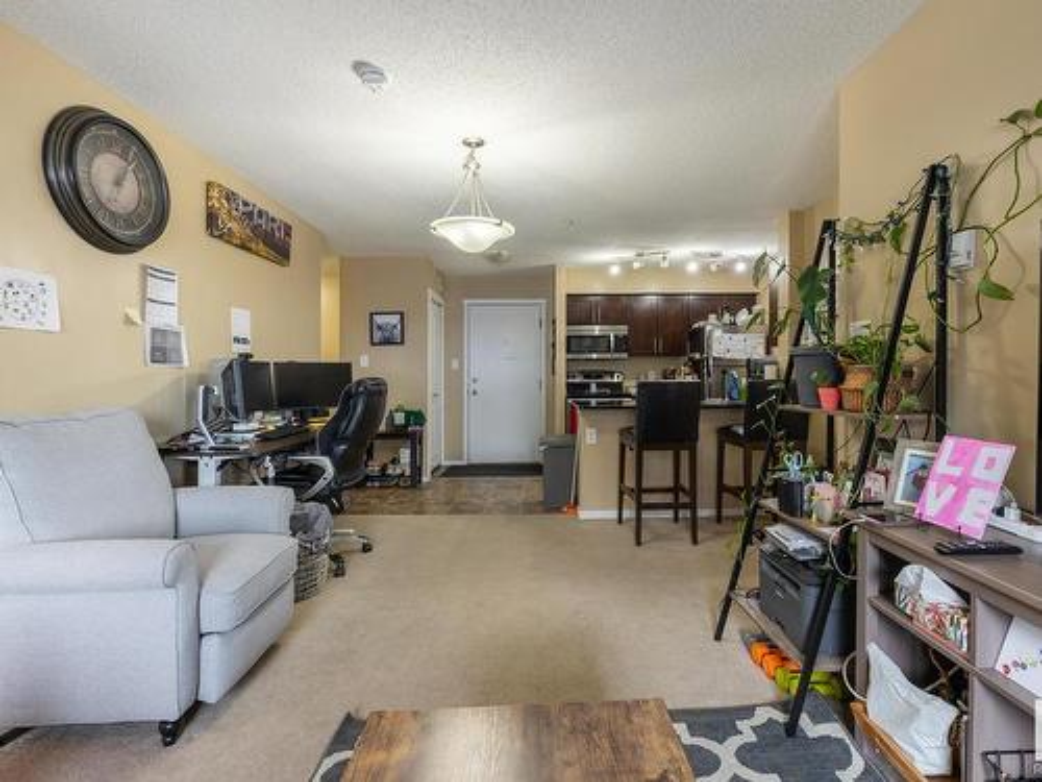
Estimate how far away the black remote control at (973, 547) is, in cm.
120.7
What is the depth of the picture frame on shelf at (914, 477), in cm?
151.7
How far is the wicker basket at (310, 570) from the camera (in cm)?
265.2
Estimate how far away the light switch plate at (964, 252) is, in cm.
159.8
